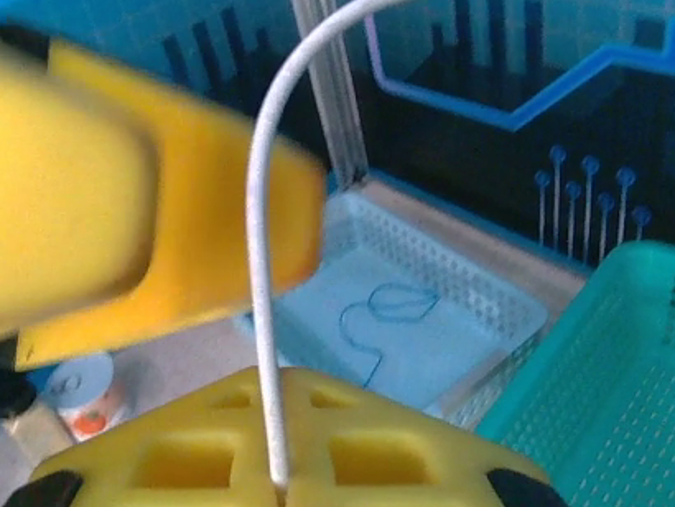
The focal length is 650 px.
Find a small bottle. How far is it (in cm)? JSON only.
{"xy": [27, 418], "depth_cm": 60.4}
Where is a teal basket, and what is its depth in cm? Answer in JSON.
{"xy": [652, 405], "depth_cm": 55.1}
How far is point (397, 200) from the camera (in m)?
0.885
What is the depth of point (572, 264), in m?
0.723
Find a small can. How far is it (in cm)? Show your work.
Position in the image: (84, 392)
Edges: (54, 408), (120, 383)
Apparent span = sqrt((120 - 54)**2 + (408 - 383)**2) = 71 px
Physical span ~ 6.8 cm
Depth = focal length * physical span / apparent span = 650 * 6.8 / 71 = 62.3 cm
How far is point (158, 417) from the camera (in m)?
0.075
